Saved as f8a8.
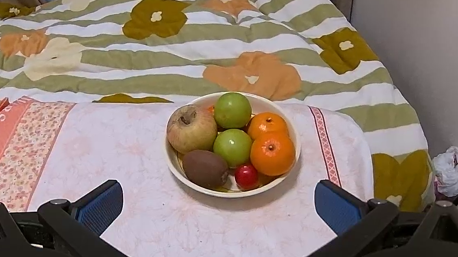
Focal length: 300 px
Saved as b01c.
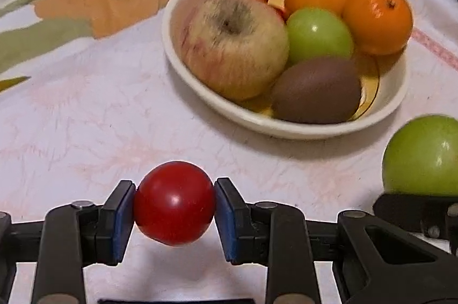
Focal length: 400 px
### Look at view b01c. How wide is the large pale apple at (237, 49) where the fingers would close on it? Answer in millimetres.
roughly 72 mm

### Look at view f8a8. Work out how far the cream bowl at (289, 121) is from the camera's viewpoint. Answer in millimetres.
About 465 mm.

